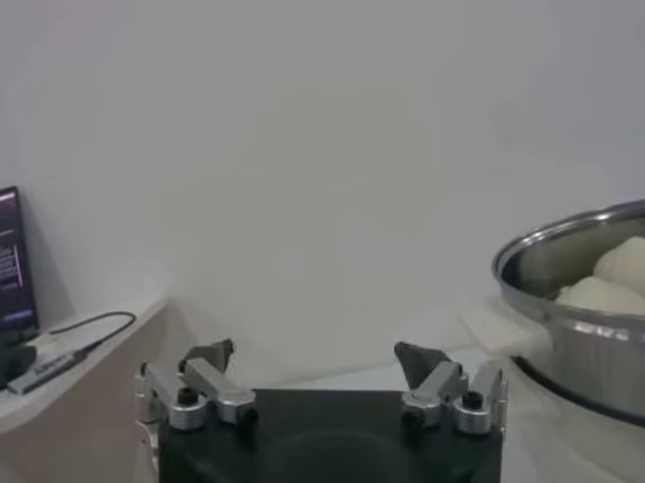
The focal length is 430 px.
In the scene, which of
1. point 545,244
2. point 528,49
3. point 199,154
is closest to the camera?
point 545,244

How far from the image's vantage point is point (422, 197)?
0.661 m

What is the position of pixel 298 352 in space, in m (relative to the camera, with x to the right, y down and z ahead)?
(-0.040, 0.186, 0.723)

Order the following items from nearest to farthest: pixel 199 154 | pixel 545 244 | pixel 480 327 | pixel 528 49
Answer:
pixel 480 327 < pixel 545 244 < pixel 528 49 < pixel 199 154

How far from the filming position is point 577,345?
0.293 metres

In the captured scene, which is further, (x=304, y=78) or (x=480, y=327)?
(x=304, y=78)

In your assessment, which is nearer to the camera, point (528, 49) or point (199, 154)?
point (528, 49)

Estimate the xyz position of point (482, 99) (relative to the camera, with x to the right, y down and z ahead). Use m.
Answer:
(0.228, -0.203, 0.627)

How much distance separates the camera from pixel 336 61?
0.642 metres

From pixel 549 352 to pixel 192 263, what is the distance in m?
0.554

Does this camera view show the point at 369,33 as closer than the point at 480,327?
No

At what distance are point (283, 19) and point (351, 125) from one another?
0.188 meters

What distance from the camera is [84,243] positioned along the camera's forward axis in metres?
0.731

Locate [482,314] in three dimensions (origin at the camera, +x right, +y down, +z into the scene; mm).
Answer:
(135, 61, 370)

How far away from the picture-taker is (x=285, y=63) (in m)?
0.650

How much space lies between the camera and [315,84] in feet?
2.134

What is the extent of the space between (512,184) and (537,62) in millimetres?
169

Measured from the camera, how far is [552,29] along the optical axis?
0.596 m

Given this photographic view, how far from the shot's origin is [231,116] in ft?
2.201

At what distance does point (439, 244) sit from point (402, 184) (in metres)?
0.108

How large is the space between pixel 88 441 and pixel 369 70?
84.6 centimetres

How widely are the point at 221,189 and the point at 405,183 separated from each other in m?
0.290

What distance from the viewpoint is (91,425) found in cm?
80.3
